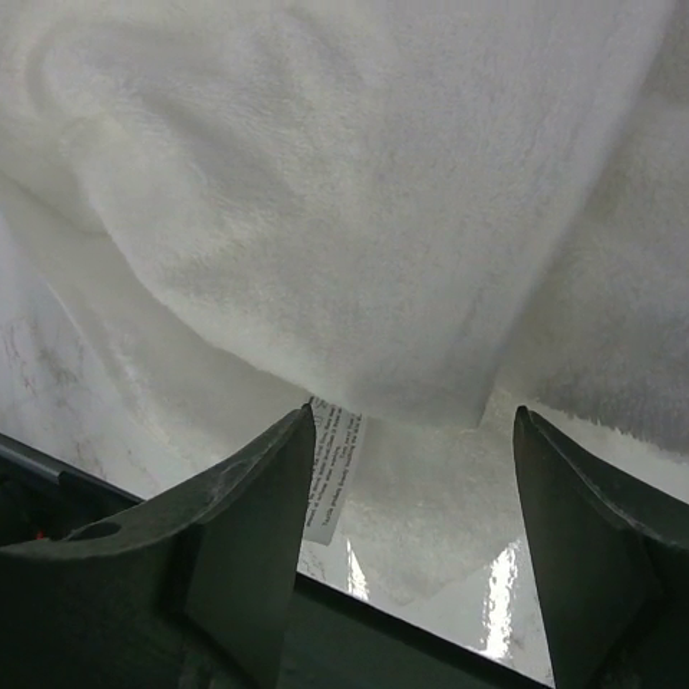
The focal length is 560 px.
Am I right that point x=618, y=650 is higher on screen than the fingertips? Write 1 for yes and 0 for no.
0.

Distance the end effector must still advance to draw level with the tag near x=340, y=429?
1.6 centimeters.

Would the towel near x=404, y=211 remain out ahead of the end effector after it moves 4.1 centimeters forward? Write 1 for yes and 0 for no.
1

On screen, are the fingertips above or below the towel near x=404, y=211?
Below.

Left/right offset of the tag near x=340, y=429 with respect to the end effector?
Left: 2.3 centimeters.

